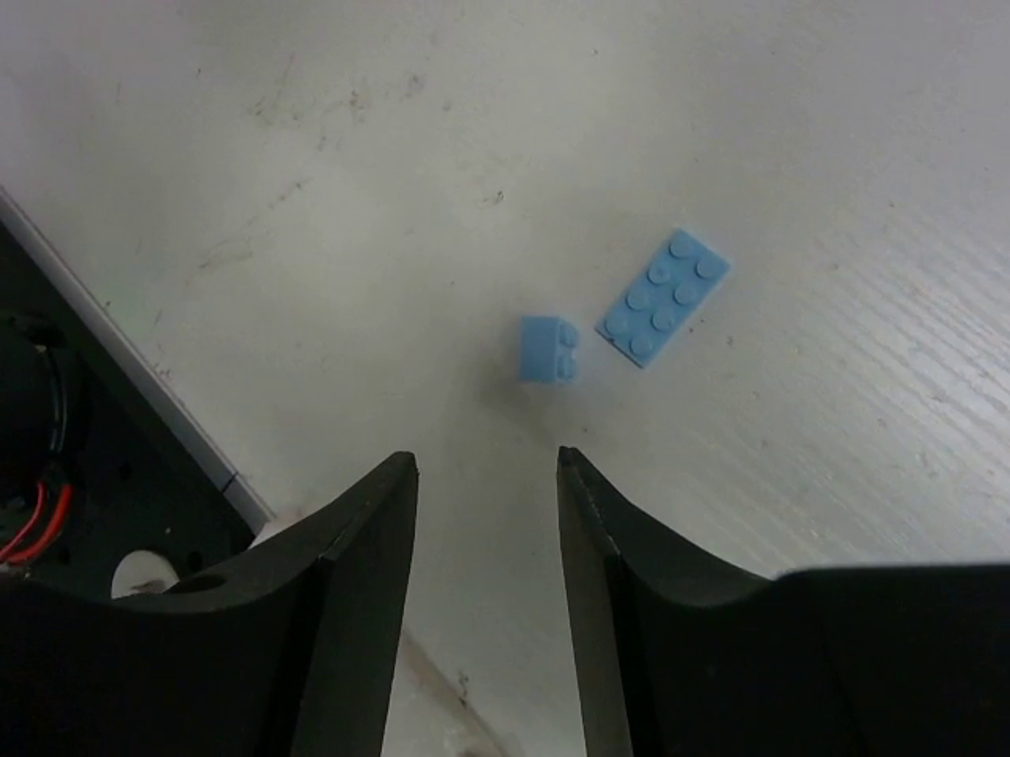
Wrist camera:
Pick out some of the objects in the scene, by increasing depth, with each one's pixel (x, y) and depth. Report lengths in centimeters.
blue lego brick: [548, 344]; 14.8 cm
blue lego brick: [684, 272]; 15.0 cm

